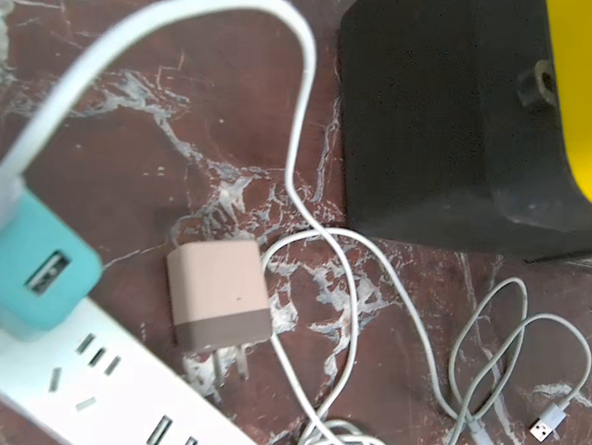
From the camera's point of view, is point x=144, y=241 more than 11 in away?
No
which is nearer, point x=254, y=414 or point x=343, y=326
Point x=254, y=414 is closer to the camera.
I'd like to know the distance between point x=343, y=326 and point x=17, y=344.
Approximately 6.9 in.
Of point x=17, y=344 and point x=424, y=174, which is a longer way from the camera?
Point x=424, y=174 is deeper.
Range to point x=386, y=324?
11.2 in.
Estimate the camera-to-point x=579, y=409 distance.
I'd say 16.1 in.
